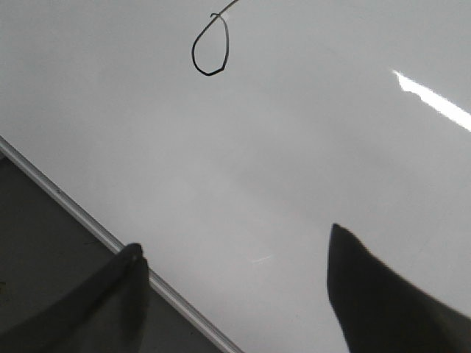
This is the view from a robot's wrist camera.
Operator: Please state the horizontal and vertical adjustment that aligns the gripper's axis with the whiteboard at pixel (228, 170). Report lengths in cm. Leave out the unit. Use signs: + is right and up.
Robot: (-1, -6)
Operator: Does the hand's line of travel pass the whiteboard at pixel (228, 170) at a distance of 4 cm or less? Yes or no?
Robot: no
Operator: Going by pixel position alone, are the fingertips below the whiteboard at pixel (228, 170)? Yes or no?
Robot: yes
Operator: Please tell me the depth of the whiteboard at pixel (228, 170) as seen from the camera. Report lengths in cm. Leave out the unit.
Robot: 36
